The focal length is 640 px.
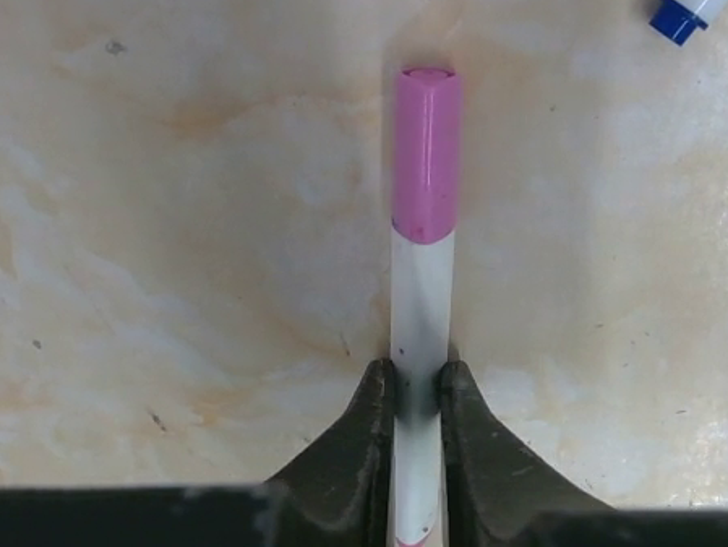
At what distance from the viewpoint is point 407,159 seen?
12.0 centimetres

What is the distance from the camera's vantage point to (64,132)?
132 millimetres

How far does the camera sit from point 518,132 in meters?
0.119

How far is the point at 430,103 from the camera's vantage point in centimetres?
11.3

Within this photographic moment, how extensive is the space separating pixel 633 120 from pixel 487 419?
0.062 m

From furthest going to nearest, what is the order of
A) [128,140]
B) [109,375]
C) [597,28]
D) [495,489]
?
[109,375], [128,140], [597,28], [495,489]

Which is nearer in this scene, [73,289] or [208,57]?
[208,57]

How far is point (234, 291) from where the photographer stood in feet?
0.476

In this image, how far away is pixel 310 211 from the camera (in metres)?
0.133

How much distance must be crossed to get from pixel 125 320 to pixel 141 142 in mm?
45

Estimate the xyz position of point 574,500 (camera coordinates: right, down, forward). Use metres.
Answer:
(0.025, 0.027, 0.072)

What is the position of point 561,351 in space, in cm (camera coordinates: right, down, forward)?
(4.6, 1.8, 14.2)

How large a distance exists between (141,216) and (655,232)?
4.23 inches

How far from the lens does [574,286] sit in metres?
0.133

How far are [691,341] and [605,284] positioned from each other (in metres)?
0.026

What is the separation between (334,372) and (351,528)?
0.300 ft

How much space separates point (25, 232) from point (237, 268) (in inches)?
1.84

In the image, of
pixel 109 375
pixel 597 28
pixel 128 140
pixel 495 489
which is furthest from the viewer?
pixel 109 375

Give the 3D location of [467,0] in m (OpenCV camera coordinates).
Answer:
(0.018, -0.047, 0.110)

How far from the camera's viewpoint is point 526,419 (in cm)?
15.3

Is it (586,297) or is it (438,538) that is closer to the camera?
(586,297)

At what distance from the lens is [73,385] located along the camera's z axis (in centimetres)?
16.5

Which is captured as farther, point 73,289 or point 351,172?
point 73,289
